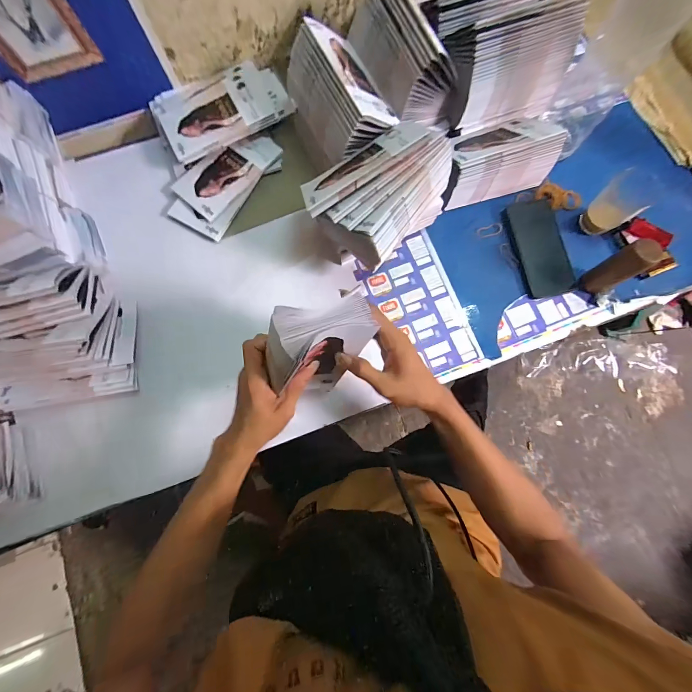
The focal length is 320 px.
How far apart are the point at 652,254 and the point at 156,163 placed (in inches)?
30.85

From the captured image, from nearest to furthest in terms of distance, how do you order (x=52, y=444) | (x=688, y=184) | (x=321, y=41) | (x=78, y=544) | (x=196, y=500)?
(x=196, y=500)
(x=321, y=41)
(x=52, y=444)
(x=688, y=184)
(x=78, y=544)

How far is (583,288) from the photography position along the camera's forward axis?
0.535 m

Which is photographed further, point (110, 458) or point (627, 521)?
point (627, 521)

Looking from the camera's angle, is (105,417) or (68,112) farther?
(68,112)

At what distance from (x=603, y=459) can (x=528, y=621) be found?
51.78 inches

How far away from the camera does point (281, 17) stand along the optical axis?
0.551m

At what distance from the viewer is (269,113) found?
1.769 ft

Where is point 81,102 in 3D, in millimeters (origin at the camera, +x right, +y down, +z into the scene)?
(-480, -442, 583)

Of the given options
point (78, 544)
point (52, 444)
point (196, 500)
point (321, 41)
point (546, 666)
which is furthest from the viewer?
point (78, 544)

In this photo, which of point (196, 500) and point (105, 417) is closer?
point (196, 500)

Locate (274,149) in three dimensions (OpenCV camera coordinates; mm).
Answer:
(-123, -339, 556)

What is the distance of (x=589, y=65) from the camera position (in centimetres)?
47.7

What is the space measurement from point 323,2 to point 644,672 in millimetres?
886

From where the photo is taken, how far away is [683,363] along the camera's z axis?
141.8cm

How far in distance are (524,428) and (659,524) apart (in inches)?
25.30

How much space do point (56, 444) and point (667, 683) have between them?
27.35 inches

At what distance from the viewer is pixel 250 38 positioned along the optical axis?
0.562 m

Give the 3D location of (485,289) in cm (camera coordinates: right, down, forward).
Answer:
(23.3, -9.4, 53.6)

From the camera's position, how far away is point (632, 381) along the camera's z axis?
126.8cm

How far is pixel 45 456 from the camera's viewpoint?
1.572 ft

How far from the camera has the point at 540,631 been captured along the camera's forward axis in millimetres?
231

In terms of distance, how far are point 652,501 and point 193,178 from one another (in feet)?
6.039
